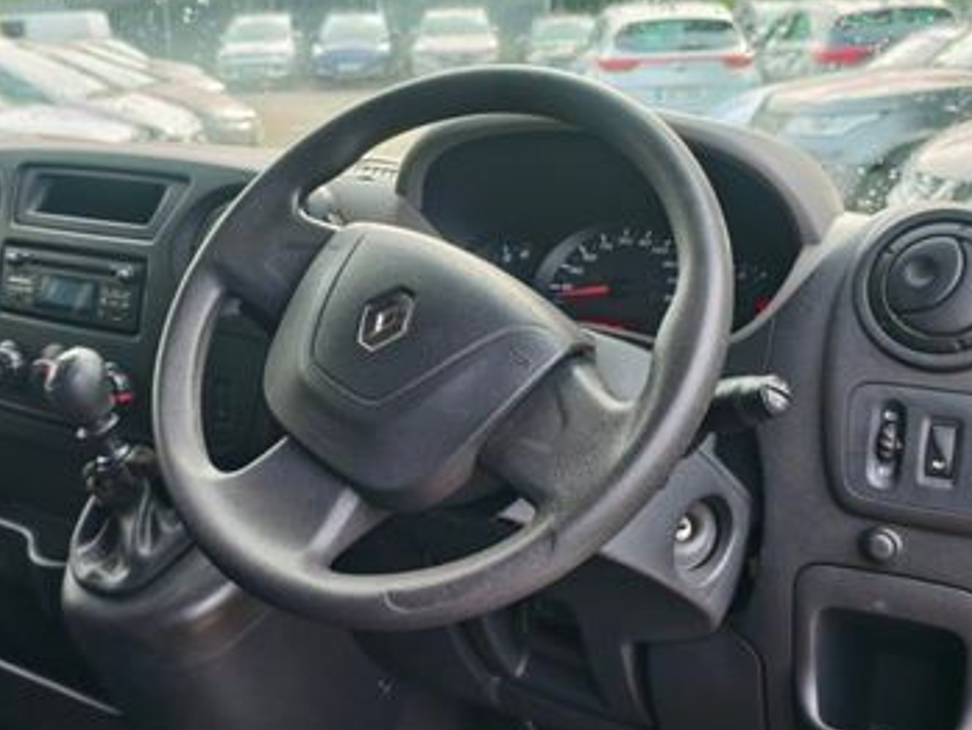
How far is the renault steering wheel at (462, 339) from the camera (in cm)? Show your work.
Edges: (155, 350), (728, 346)
Actual size ≈ 37.0 cm
Size in pixels = √((728 - 155)² + (350 - 346)²) = 573 px
Focal length ≈ 1110 px
Depth = focal length × actual size / size in pixels = 1110 × 37.0 / 573 = 71.7 cm
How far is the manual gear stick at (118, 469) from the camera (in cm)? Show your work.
Edges: (89, 348), (126, 597)
Actual size ≈ 22.7 cm
Size in pixels = √((126 - 89)² + (597 - 348)²) = 252 px
Depth = focal length × actual size / size in pixels = 1110 × 22.7 / 252 = 100.0 cm
